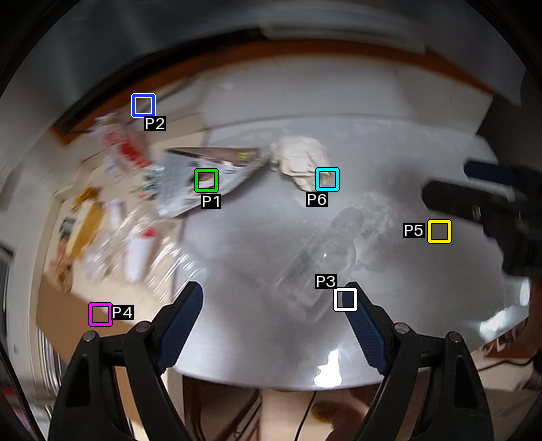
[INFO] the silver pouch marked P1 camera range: 28.0 centimeters
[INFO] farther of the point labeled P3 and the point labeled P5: the point labeled P5
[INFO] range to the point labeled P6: 25.8 centimeters
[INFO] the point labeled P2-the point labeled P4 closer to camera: the point labeled P4
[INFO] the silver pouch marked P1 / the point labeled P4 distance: 28.4 centimeters
